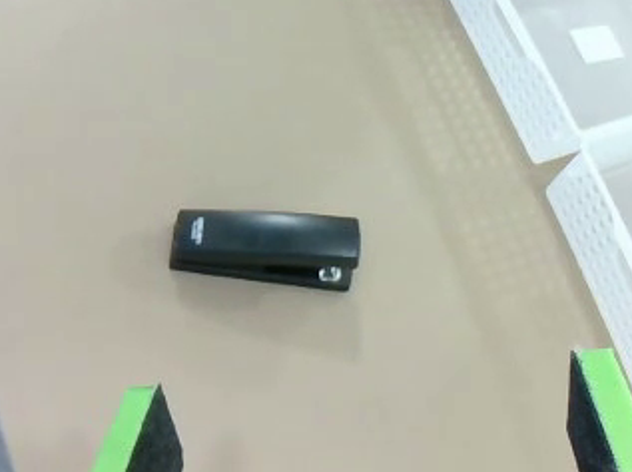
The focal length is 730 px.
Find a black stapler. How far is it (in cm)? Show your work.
Pixel: (264, 249)
Opposite edges: (173, 237), (359, 256)
Size in pixels = √((359 − 173)² + (256 − 237)²) = 187 px
Physical size ≈ 11.3 cm
Distance = focal length × physical size / size in pixels = 730 × 11.3 / 187 = 44.1 cm
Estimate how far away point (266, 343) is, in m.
0.454
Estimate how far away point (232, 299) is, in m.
0.459
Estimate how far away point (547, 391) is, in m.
0.486
